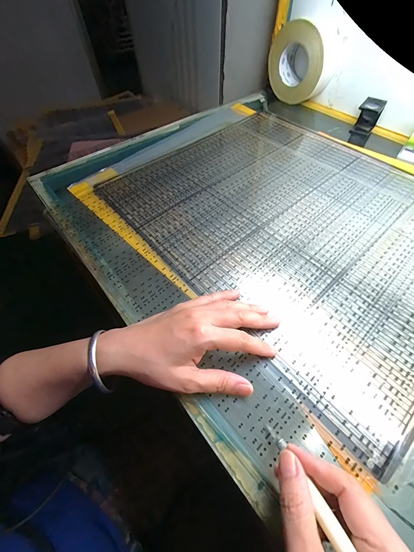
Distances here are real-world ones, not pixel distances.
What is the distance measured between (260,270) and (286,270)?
32mm

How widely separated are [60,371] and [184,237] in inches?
8.32

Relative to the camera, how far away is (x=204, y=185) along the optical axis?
40.9 cm

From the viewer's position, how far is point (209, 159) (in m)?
0.457

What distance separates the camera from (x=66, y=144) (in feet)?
2.948

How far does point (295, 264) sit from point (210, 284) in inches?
4.42

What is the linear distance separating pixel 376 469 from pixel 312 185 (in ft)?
1.229

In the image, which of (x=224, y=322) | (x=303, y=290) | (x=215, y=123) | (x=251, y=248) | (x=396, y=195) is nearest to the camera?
(x=224, y=322)

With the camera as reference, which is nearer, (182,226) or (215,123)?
(182,226)

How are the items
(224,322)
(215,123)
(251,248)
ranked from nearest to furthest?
(224,322) → (251,248) → (215,123)

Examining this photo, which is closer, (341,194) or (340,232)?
(340,232)

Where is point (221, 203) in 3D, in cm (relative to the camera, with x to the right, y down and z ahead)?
(2.2, -11.4, 37.9)

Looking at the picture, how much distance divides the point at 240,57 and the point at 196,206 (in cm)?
70.2

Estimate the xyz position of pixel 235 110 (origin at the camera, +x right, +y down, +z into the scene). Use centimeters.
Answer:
(6.7, -39.2, 57.3)

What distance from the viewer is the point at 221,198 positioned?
38.8cm

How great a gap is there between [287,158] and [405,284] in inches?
11.59

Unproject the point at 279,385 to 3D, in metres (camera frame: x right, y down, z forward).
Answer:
(0.069, 0.104, 0.230)

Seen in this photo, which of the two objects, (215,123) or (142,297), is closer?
(142,297)

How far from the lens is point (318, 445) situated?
7.99 inches

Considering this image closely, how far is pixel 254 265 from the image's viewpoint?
1.012ft

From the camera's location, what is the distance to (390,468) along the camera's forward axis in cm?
19.2

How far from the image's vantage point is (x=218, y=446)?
0.693 feet

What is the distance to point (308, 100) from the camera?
0.600 m
